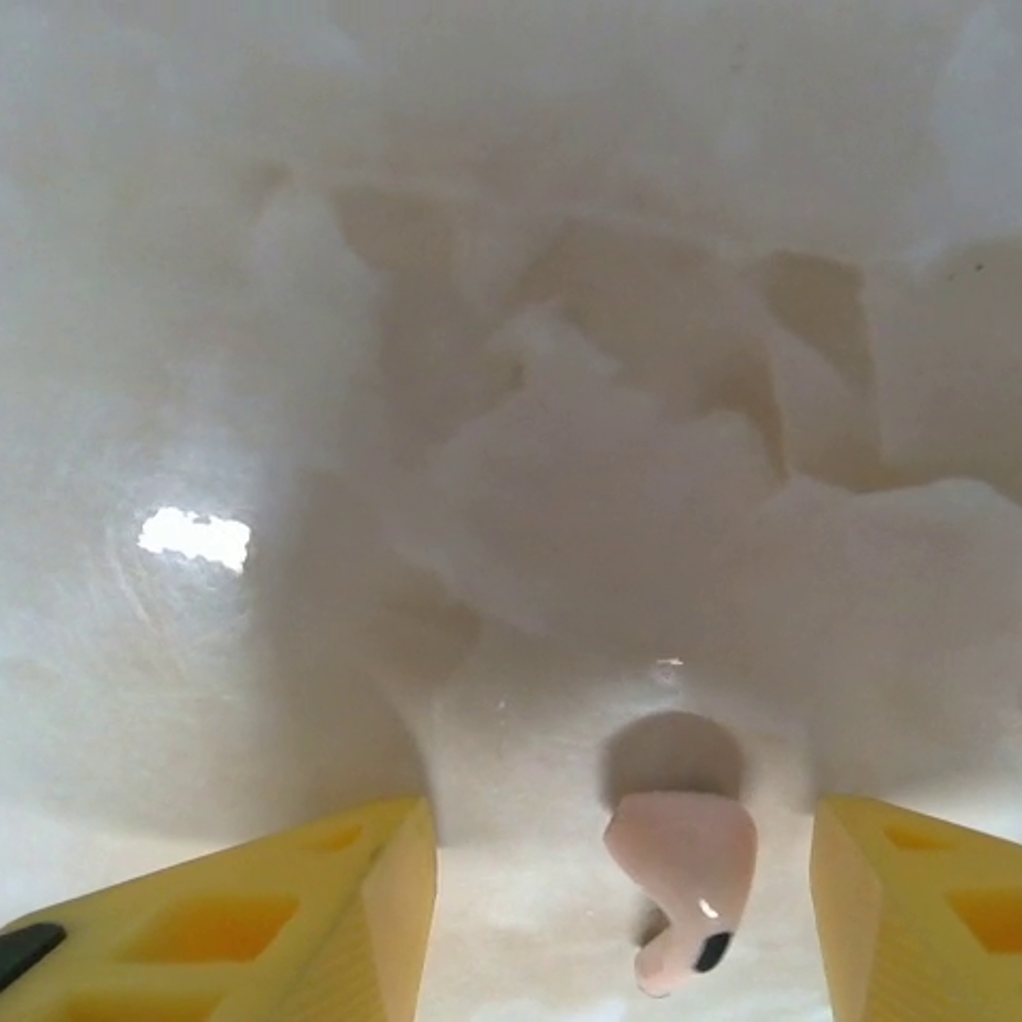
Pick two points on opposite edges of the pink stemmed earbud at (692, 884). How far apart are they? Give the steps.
Physical size: about 2.1 cm
Opposite edges: (670, 793), (712, 967)
Size in the image = sqrt((712 - 670)^2 + (967 - 793)^2) = 179 px
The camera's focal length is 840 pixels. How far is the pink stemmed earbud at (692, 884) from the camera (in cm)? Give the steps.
Distance from the camera = focal length * physical size / size in the image = 840 * 2.1 / 179 = 9.9 cm
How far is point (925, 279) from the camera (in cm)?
7.4
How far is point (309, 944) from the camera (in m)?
0.062
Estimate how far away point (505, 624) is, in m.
0.085
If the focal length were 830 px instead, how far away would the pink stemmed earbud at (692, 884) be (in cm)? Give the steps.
Distance from the camera = focal length * physical size / size in the image = 830 * 2.1 / 179 = 9.7 cm
